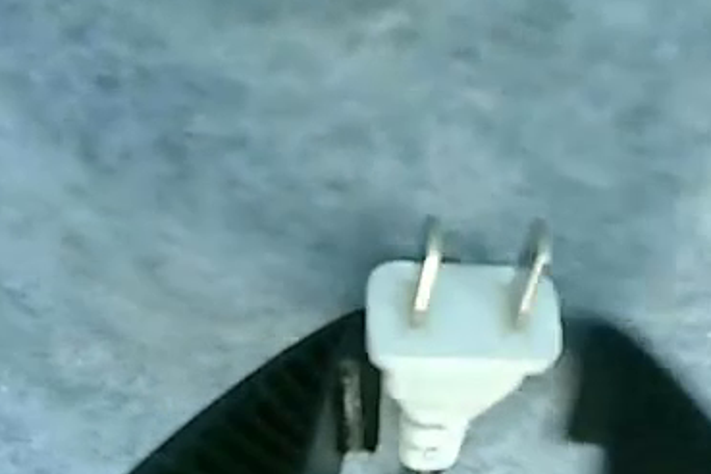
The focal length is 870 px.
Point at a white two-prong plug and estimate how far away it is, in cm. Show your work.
Position in the image: (457, 332)
Endpoints: (370, 356), (560, 324)
Apparent span = sqrt((560 - 370)**2 + (356 - 324)**2) = 193 px
Physical span ~ 2.3 cm
Distance from the camera = focal length * physical span / apparent span = 870 * 2.3 / 193 = 10.4 cm
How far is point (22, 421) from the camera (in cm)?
15.1
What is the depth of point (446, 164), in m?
0.095
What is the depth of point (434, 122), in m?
0.091
